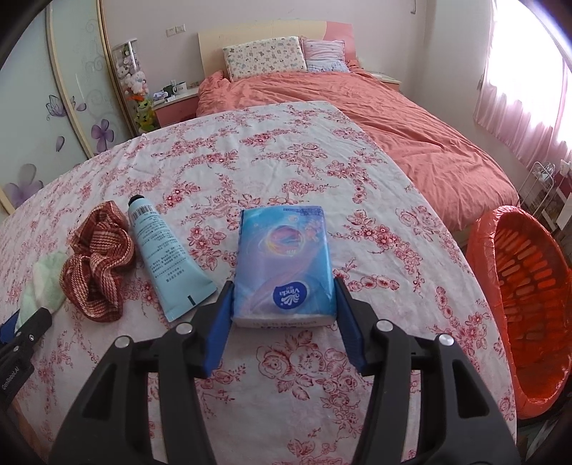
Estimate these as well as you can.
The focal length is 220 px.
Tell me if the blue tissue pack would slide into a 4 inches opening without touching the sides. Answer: Yep.
